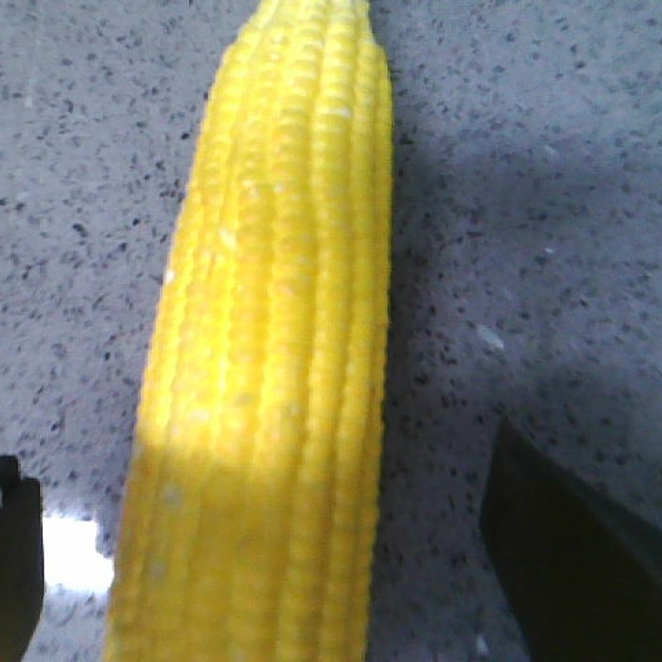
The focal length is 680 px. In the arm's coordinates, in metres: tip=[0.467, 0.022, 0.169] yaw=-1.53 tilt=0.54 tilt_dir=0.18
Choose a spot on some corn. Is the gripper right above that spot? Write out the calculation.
Corn: at (251, 513)
Spot straight below the gripper: (262, 501)
Offset right in the picture ≈ -0.001 m
Offset up in the picture ≈ -0.002 m
Picture right, in the arm's axes = (cos(yaw), sin(yaw)) = (cos(-1.53), sin(-1.53)) = (0.041, -0.999)
Picture up, in the arm's axes = (-sin(yaw), cos(yaw)) = (0.999, 0.041)
Move = offset right × picture right + offset up × picture up = -0.001 × (0.041, -0.999) + (-0.002) × (0.999, 0.041) = (-0.002, 0.001) m
Goal = tip + move = (0.467, 0.022) + (-0.002, 0.001) = (0.465, 0.023) m
Length of the move = √((-0.002)² + 0.001²) = 0.002 m
Lined up (within 0.02 m)? 0.002 < 0.02, so yes
